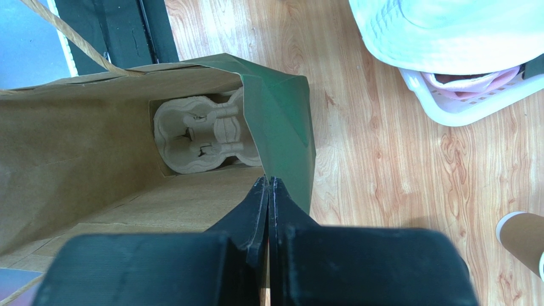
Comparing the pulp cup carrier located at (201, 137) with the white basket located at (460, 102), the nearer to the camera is the white basket.
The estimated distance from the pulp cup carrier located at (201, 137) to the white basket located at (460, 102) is 321 mm.
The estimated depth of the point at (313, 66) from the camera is 394 mm.
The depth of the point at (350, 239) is 33 mm.
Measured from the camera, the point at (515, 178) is 403 mm away.
